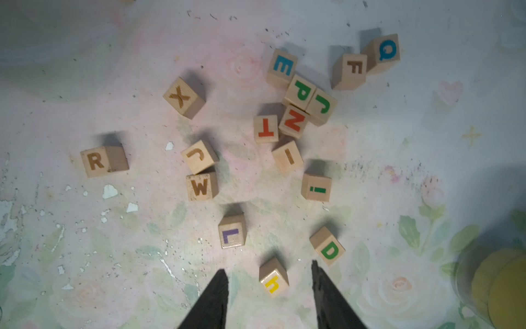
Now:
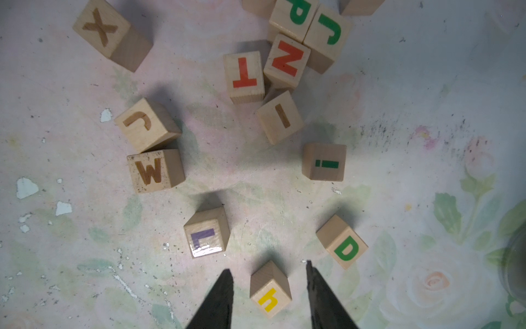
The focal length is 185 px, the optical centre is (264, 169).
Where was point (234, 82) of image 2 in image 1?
[259, 133]
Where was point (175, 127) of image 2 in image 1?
[215, 157]
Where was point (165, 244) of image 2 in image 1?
[199, 239]
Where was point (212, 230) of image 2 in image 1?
[237, 230]
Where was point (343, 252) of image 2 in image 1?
[327, 252]
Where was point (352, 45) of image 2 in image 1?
[340, 109]
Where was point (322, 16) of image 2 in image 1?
[318, 95]
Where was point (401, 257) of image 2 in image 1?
[373, 262]
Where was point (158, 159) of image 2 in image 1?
[206, 179]
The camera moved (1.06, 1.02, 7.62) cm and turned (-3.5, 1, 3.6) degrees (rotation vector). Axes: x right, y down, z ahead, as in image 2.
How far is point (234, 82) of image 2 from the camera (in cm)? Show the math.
Same point in image 1: (259, 133)
Lens distortion: small, but non-square pixels can throw off triangulation
Estimated depth ≈ 14.5 cm
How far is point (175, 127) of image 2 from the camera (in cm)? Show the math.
Same point in image 1: (215, 157)
Lens distortion: small
Without the rotation = (215, 157) rotated by (3.5, -1, -3.6) degrees = (210, 149)
Parallax in x = 210 - 175 = 35 px
Pixels from centre = 210 - 264 = -54 px
Depth = (focal length · move right - pixels from centre · move ahead) / parallax = (185 · 1.06 - (-54) · 7.62) / 35 = (196.1 - (-411.48)) / 35 = 607.58 / 35 = 17.4 cm
